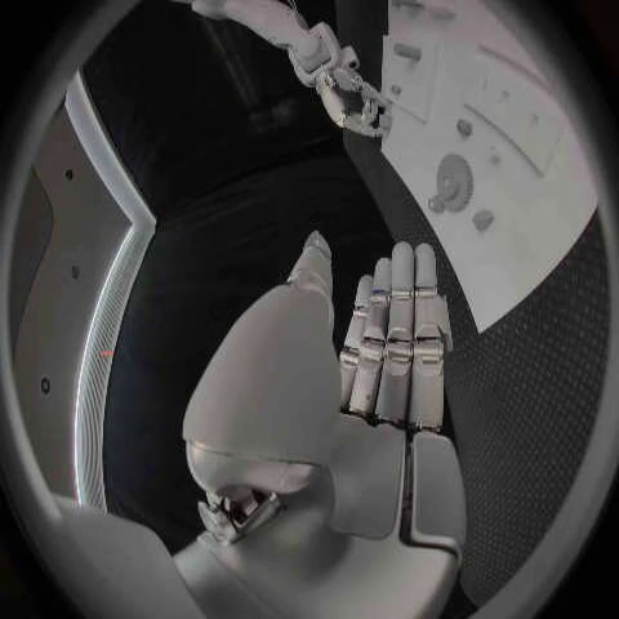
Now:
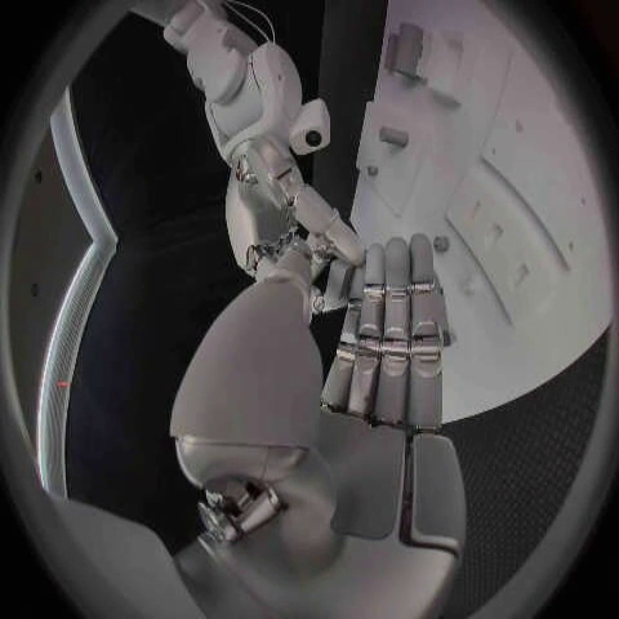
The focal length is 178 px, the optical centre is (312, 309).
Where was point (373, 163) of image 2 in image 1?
[395, 83]
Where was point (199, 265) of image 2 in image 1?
[238, 228]
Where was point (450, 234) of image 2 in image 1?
[470, 117]
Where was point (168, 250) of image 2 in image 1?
[207, 221]
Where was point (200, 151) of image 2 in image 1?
[230, 125]
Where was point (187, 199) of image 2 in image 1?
[222, 173]
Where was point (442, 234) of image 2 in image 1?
[464, 118]
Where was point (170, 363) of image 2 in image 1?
[213, 317]
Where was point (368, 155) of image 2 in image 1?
[390, 79]
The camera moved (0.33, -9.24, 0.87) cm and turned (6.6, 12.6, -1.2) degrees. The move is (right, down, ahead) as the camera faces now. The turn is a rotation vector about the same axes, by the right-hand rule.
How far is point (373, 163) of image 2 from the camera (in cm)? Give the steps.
Same point in image 1: (395, 83)
Lens distortion: too large to triangulate
Depth by eye ≈ 24.6 cm
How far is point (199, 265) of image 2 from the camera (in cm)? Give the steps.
Same point in image 1: (238, 228)
Lens distortion: too large to triangulate
Depth by eye ≈ 92.6 cm
